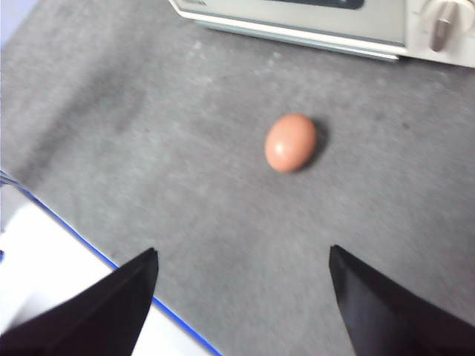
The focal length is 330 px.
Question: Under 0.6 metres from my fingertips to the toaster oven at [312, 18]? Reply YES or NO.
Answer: YES

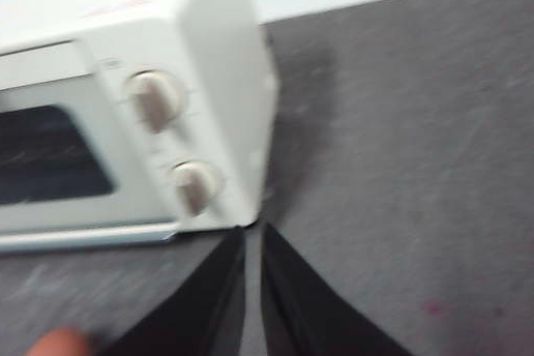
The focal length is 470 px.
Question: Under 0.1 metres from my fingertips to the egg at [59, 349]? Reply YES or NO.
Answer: NO

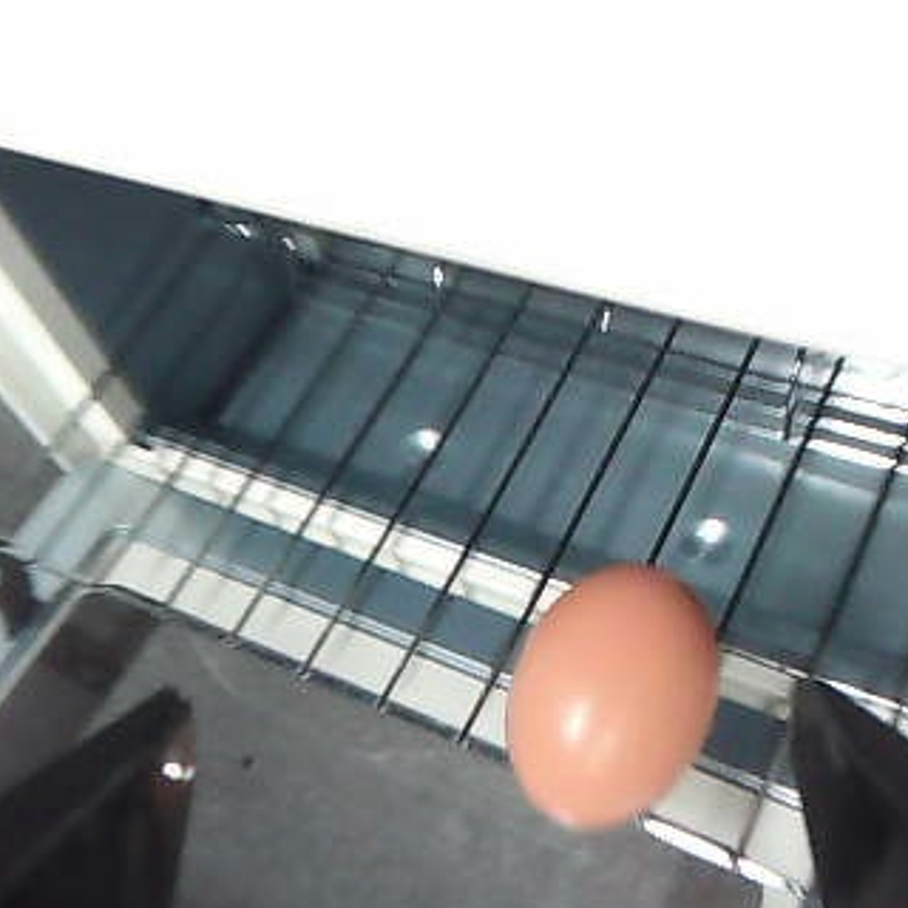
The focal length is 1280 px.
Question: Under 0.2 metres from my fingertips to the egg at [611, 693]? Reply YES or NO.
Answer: YES

